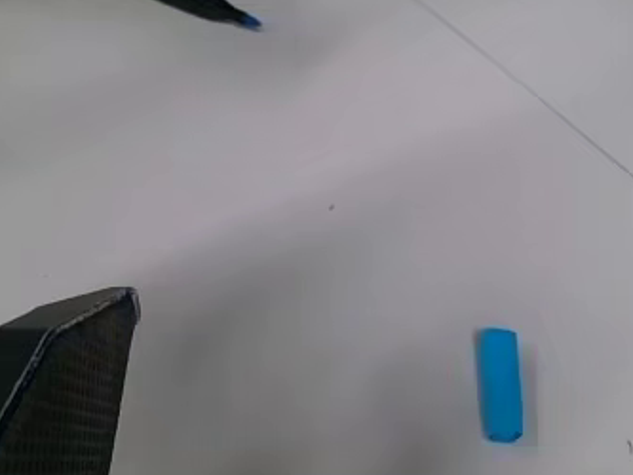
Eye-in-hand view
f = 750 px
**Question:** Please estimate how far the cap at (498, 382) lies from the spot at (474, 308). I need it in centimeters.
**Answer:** 3.1

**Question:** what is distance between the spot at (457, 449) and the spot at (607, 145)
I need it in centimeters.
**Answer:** 17.6

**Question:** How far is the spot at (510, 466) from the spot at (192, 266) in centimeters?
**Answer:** 10.9

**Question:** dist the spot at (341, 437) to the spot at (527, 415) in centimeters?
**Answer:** 5.9

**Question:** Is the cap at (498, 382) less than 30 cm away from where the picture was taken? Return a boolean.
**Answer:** true

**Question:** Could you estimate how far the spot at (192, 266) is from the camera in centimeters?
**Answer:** 22.7

